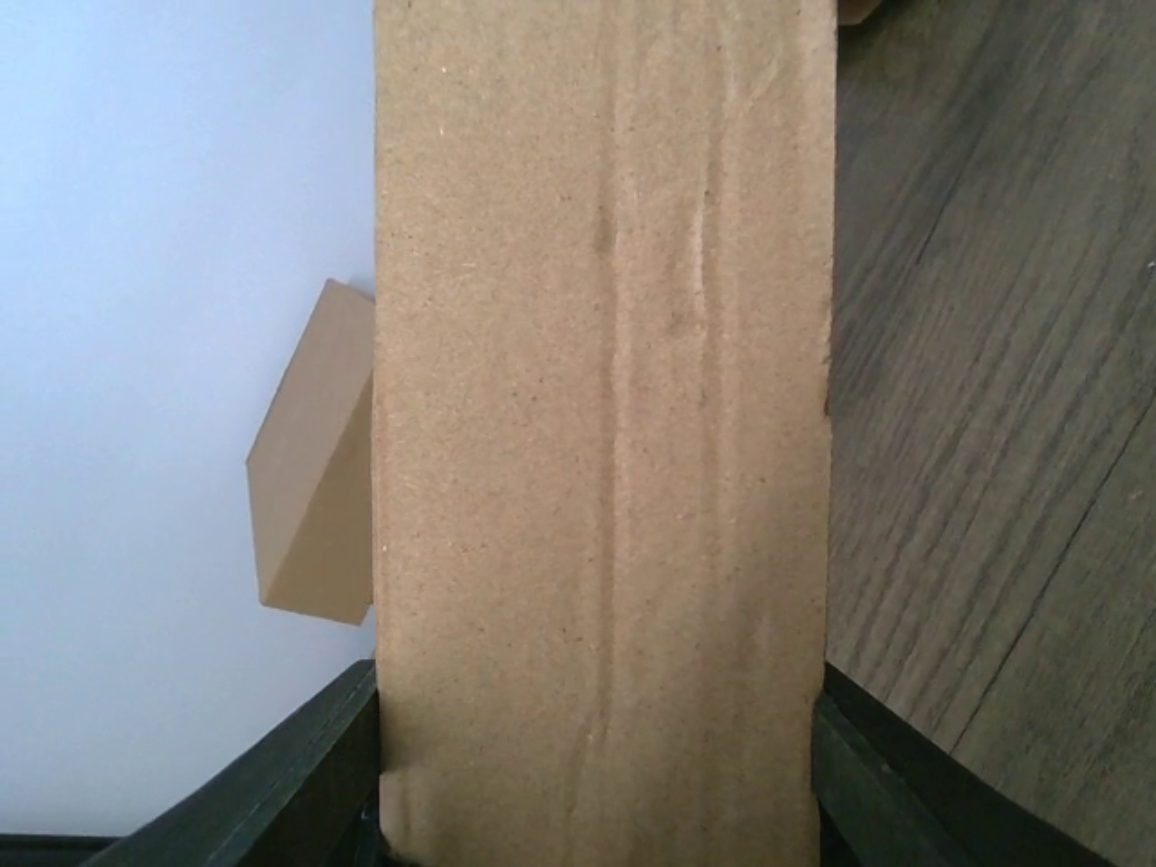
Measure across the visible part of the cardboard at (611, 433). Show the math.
Actual span ≈ 4.8 cm
Endpoints: (374, 432), (828, 434)
Span in pixels = √((828 - 374)² + (434 - 432)²) = 454 px
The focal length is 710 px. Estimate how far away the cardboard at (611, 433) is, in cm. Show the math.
Distance = focal length × actual span / span in pixels = 710 × 4.8 / 454 = 7.5 cm
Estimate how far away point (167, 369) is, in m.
0.596
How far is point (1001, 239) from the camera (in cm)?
32.0
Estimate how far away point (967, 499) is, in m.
0.292
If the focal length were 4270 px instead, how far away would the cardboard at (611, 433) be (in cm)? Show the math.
Distance = focal length × actual span / span in pixels = 4270 × 4.8 / 454 = 45.1 cm
